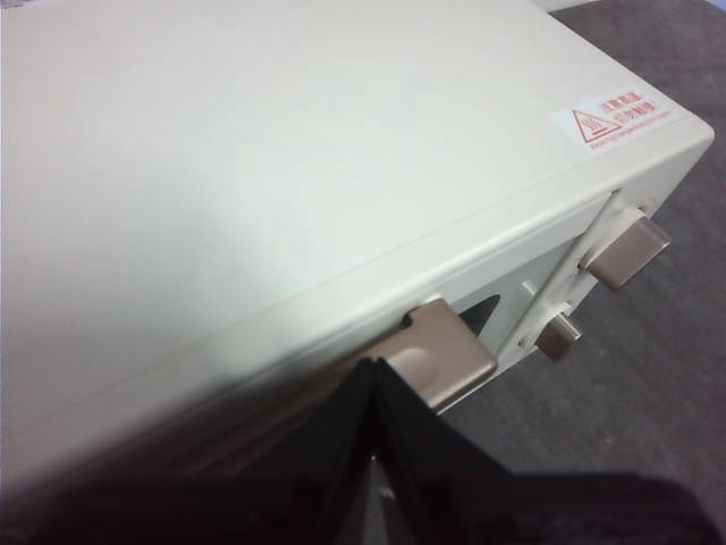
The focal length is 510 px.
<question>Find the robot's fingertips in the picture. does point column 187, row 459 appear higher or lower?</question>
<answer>lower</answer>
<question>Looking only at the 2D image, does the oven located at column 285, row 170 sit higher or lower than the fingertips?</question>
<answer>higher</answer>
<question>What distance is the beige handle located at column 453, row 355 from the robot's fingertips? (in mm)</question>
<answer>23 mm</answer>
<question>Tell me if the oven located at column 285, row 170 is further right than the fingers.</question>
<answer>no</answer>
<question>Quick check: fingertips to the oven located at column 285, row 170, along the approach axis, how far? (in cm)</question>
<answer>4.3 cm</answer>
